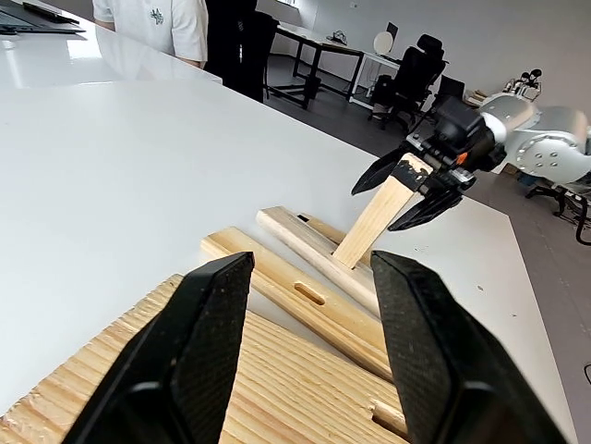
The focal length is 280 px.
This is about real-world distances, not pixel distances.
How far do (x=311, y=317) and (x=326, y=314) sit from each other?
13mm

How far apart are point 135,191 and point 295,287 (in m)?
0.21

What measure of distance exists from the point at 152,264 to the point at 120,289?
3.4cm

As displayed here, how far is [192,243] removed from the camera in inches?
11.02

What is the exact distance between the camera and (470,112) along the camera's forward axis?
23.0 centimetres

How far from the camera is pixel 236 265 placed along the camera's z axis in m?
0.09

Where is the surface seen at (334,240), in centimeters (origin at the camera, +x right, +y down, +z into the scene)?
(3.6, 0.0, 32.9)

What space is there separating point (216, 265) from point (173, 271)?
18.7 cm

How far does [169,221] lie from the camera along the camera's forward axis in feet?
0.96

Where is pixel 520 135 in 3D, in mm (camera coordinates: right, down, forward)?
(215, -105, 279)

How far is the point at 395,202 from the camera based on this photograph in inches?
9.94

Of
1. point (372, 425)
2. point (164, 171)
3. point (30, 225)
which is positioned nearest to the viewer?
point (372, 425)

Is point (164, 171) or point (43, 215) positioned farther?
point (164, 171)

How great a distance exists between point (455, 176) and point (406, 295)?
23.5 centimetres

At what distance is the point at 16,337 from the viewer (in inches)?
6.91

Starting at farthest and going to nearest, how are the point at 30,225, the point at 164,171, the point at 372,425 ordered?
the point at 164,171 → the point at 30,225 → the point at 372,425

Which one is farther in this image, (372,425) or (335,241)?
(335,241)

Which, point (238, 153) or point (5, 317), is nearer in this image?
point (5, 317)

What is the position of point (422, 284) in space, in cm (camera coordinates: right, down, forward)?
(2.9, 1.1, 7.0)

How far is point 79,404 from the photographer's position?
0.444ft

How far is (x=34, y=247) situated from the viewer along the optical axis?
226mm

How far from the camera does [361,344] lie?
21.8 cm

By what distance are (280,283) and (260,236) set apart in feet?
0.30
